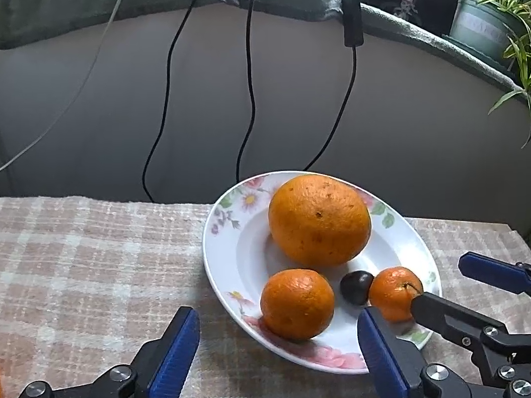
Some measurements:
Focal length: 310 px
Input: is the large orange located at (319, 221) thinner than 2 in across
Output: No.
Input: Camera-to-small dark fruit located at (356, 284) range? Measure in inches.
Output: 8.2
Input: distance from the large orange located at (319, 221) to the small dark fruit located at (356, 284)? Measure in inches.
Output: 2.1
